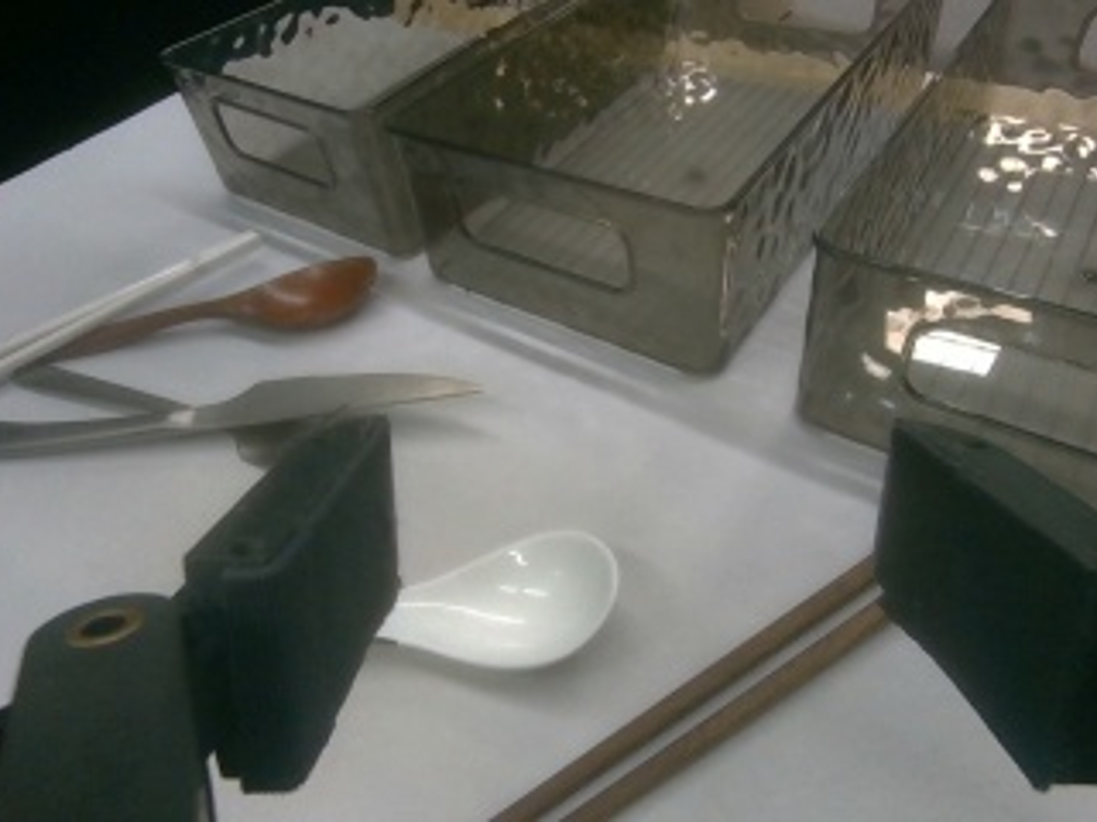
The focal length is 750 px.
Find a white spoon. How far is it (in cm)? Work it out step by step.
Location: (512, 611)
Opposite edges: (421, 648), (614, 569)
Apparent span = √((614 - 421)² + (648 - 569)²) = 209 px
Actual span ≈ 6.4 cm
Depth = focal length × actual span / apparent span = 750 × 6.4 / 209 = 23.0 cm
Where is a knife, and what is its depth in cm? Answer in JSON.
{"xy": [279, 402], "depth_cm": 29.1}
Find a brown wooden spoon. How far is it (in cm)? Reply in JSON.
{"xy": [313, 296], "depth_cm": 32.9}
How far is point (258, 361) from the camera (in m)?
0.328
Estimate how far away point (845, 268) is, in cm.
21.7
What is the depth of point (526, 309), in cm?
32.7
